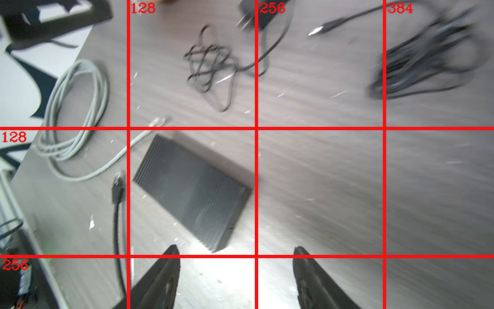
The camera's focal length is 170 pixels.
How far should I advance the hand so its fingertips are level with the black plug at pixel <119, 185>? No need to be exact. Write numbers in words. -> one hundred fifty-three millimetres
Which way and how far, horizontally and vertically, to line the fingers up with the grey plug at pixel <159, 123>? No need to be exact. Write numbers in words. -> one hundred sixteen millimetres to the left, then ten millimetres up
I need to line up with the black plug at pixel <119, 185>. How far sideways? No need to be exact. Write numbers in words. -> one hundred seventy-two millimetres to the left
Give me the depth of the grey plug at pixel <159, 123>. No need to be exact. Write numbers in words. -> two hundred sixty-six millimetres
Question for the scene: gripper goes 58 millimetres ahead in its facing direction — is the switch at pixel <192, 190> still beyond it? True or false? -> true
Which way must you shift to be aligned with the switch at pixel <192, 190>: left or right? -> left
